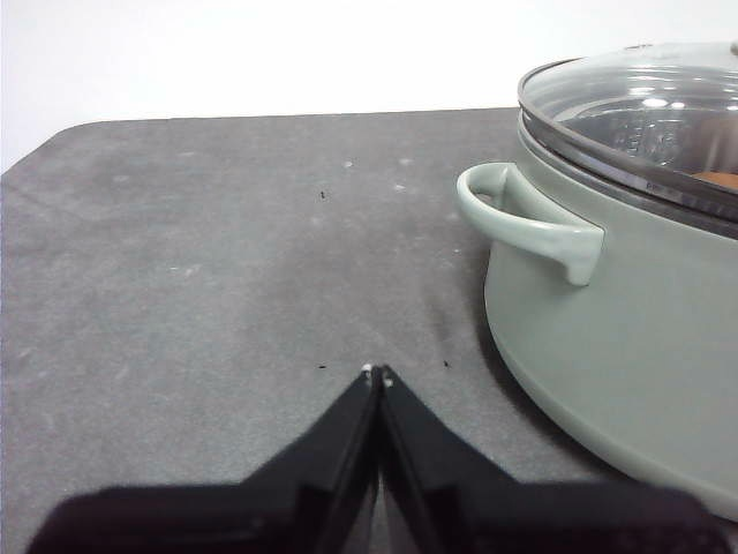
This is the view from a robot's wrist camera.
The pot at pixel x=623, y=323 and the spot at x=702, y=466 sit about 59 mm from each other.
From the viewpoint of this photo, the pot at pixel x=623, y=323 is 195 mm away.
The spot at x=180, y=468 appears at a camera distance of 246 mm.
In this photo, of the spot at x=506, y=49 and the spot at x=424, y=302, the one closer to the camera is the spot at x=424, y=302.
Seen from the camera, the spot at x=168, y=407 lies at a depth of 276 mm.
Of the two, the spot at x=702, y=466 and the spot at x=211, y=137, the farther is the spot at x=211, y=137.
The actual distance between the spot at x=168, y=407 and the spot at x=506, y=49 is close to 646 mm.
